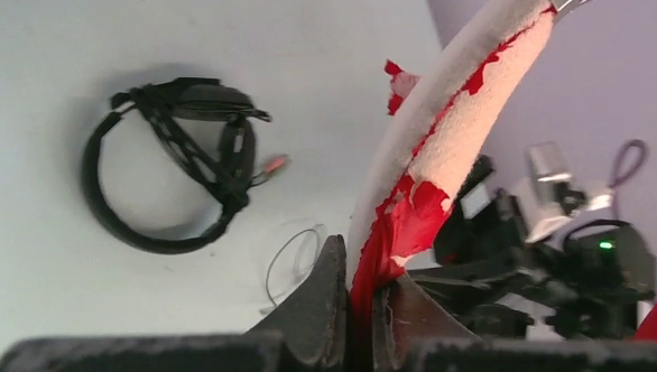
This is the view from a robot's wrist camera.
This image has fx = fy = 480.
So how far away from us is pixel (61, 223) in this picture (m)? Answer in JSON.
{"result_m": 0.453}

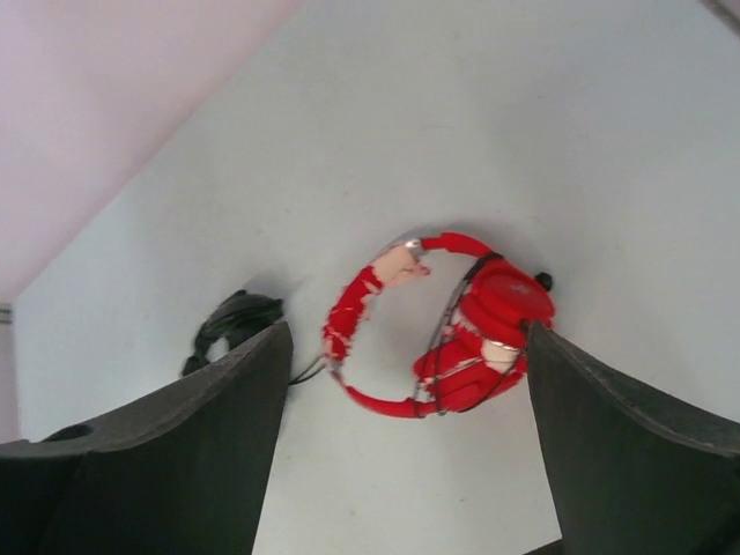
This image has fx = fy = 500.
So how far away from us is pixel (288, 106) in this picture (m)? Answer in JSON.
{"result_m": 0.655}

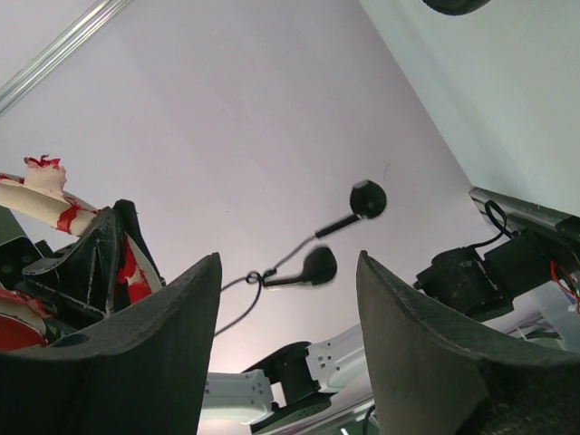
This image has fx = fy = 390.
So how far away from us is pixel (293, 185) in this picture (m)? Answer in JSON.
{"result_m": 0.822}

